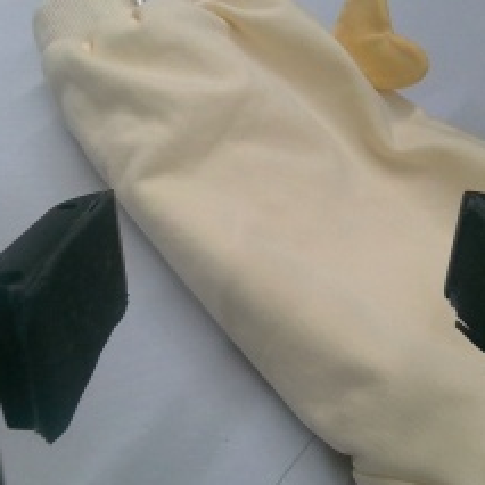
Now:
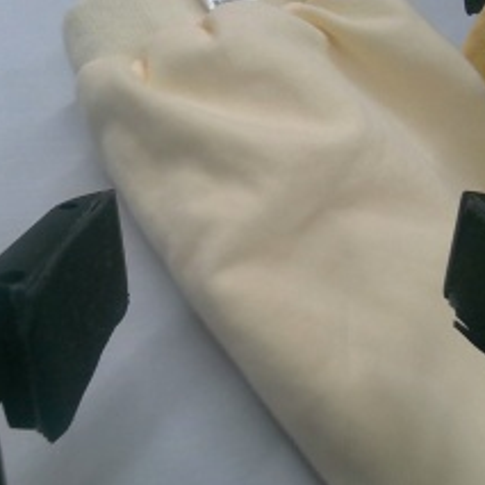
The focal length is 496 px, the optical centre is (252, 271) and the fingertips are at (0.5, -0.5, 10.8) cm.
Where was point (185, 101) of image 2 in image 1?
[120, 65]
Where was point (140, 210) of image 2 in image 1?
[88, 146]
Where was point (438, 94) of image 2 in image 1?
[316, 62]
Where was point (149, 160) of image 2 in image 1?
[95, 110]
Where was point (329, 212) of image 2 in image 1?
[225, 143]
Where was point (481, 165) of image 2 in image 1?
[349, 114]
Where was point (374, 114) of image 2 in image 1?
[263, 75]
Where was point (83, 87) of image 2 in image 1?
[46, 61]
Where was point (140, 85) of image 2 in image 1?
[87, 57]
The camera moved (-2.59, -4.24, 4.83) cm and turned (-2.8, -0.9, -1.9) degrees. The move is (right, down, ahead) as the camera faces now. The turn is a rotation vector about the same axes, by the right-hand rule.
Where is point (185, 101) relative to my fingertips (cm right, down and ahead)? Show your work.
Same point in image 1: (120, 65)
Lens distortion: small
With the camera's turn undone = (120, 65) rotated by (2.8, 0.9, 1.9) degrees = (133, 33)
Shift in y = 33 - 101 = -68 px
Pixels from centre = 33 - 271 = -238 px
Depth = (focal length × move down - pixels from centre × move ahead) / shift = (496 × (-4.24) - (-238) × 4.83) / (-68) = (-2103.04 - (-1149.54)) / (-68) = -953.5 / (-68) = 14.0 cm
Right of the camera = (x - centre x) × depth / focal length = (185 - 252) × 14.0 / 496 = -1.9 cm
Down from the camera = (y - centre y) × depth / focal length = (101 - 271) × 14.0 / 496 = -4.8 cm
Offset = (right, down, depth) - fingertips = (-1.9, -4.8, 14.0) - (0.5, -0.5, 10.8) = (-2.4, -4.3, 3.2) cm
Is that point where the fingertips would close? no
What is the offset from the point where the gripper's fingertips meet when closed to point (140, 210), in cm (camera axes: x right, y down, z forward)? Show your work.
Same point in image 1: (88, 146)
Lens distortion: small
With the camera's turn undone = (88, 146) rotated by (2.8, 0.9, 1.9) degrees = (99, 115)
Shift in y = 115 - 210 = -95 px
Pixels from centre = 115 - 271 = -156 px
Depth = (focal length × move down - pixels from centre × move ahead) / shift = (496 × (-4.24) - (-156) × 4.83) / (-95) = (-2103.04 - (-753.48)) / (-95) = -1349.56 / (-95) = 14.2 cm
Right of the camera = (x - centre x) × depth / focal length = (140 - 252) × 14.2 / 496 = -3.2 cm
Down from the camera = (y - centre y) × depth / focal length = (210 - 271) × 14.2 / 496 = -1.7 cm
Offset = (right, down, depth) - fingertips = (-3.2, -1.7, 14.2) - (0.5, -0.5, 10.8) = (-3.7, -1.2, 3.4) cm
Is that point where the fingertips would close? no
